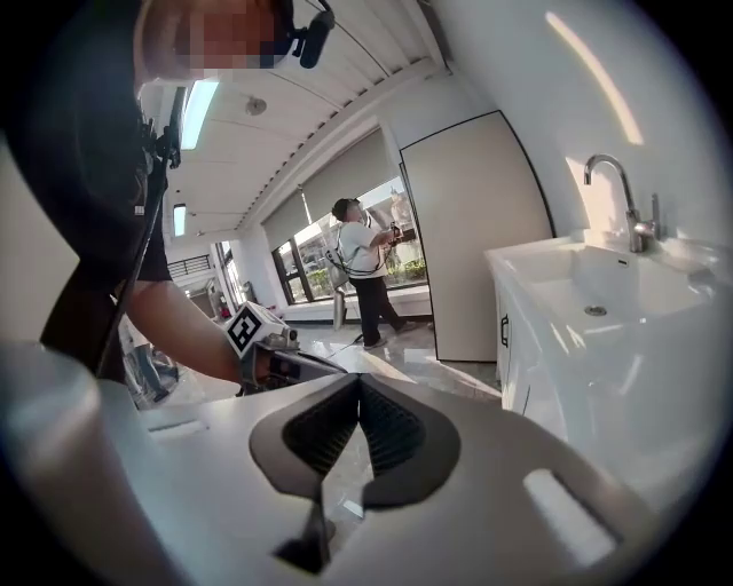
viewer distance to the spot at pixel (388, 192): 220.5cm
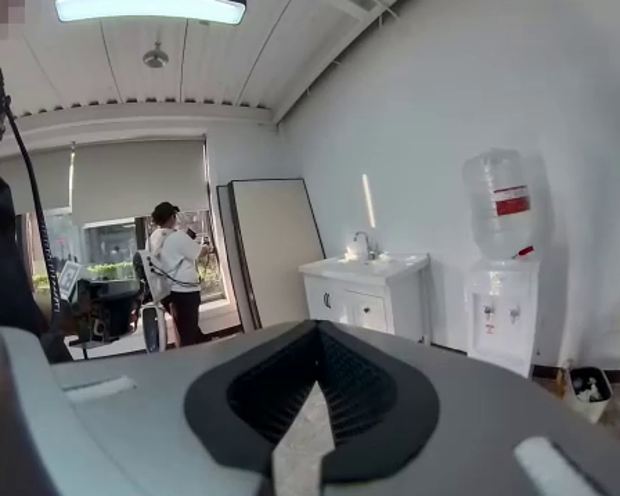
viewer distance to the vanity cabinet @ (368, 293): 138.9cm
